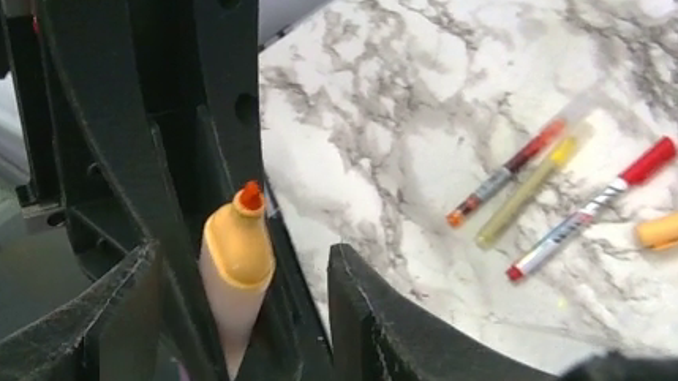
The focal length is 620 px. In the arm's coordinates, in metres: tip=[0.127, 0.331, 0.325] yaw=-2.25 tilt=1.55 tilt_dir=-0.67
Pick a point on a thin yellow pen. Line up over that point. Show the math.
Thin yellow pen: pixel (557, 160)
Spot straight below the gripper: (244, 258)
Offset right in the picture ~ 0.082 m
Offset up in the picture ~ 0.214 m
Picture right, in the arm's axes = (cos(yaw), sin(yaw)) = (cos(-2.25), sin(-2.25)) = (-0.628, -0.778)
Picture up, in the arm's axes = (-sin(yaw), cos(yaw)) = (0.778, -0.628)
Move = offset right * picture right + offset up * picture up = 0.082 * (-0.628, -0.778) + 0.214 * (0.778, -0.628) = (0.115, -0.198) m
Target = tip + move = (0.127, 0.331) + (0.115, -0.198) = (0.242, 0.133) m
Distance to move = sqrt(0.115**2 + (-0.198)**2) = 0.229 m
Lined up before the move (within 0.02 m)? 0.229 >= 0.02, so no
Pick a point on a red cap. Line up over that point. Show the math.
Red cap: pixel (662, 152)
Spot straight below the gripper: (244, 258)
Offset right in the picture ~ 0.145 m
Offset up in the picture ~ 0.193 m
Picture right, in the arm's axes = (cos(yaw), sin(yaw)) = (cos(-2.25), sin(-2.25)) = (-0.628, -0.778)
Picture up, in the arm's axes = (-sin(yaw), cos(yaw)) = (0.778, -0.628)
Move = offset right * picture right + offset up * picture up = 0.145 * (-0.628, -0.778) + 0.193 * (0.778, -0.628) = (0.059, -0.234) m
Target = tip + move = (0.127, 0.331) + (0.059, -0.234) = (0.186, 0.097) m
Distance to move = sqrt(0.059**2 + (-0.234)**2) = 0.241 m
Lined up before the move (within 0.02 m)? 0.241 >= 0.02, so no
